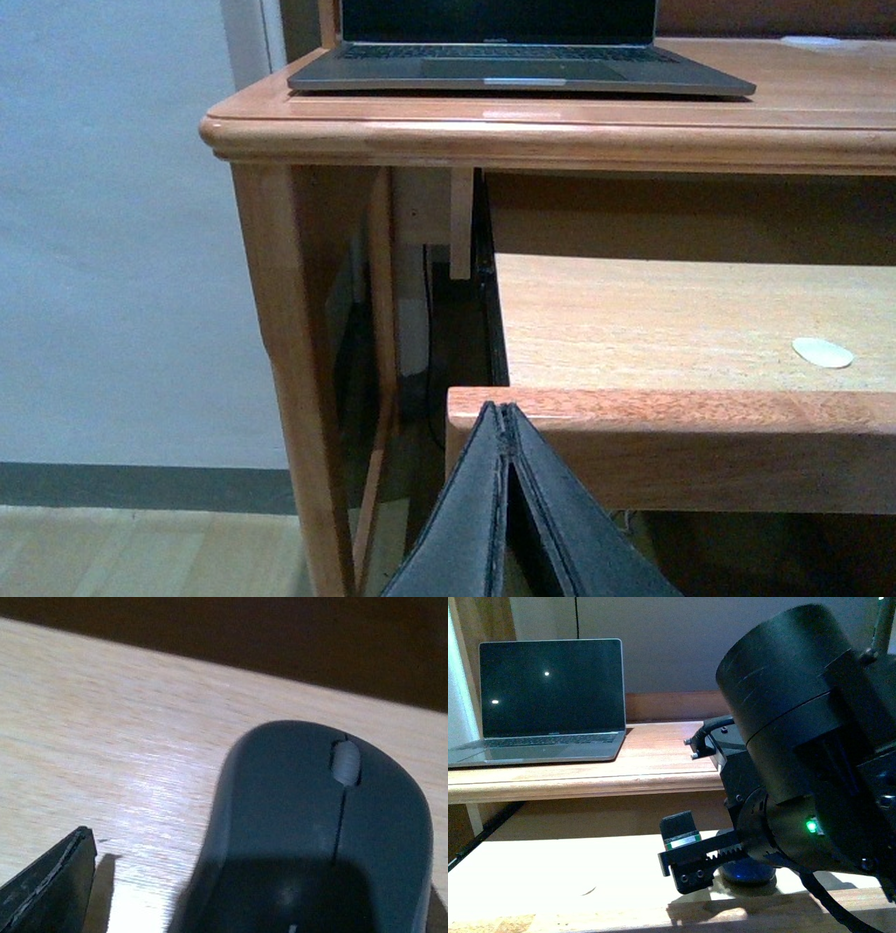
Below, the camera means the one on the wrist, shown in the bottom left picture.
viewer distance to the mouse @ (312, 865): 9.4 cm
point (137, 882) z distance from camera: 12.2 cm
measured distance point (72, 631) to the mouse @ (312, 865): 11.0 cm
viewer distance to point (183, 891): 12.3 cm
excess range of point (72, 631) relative to point (240, 765): 4.1 cm
depth to point (159, 776): 13.6 cm
point (122, 834) z-depth: 12.7 cm
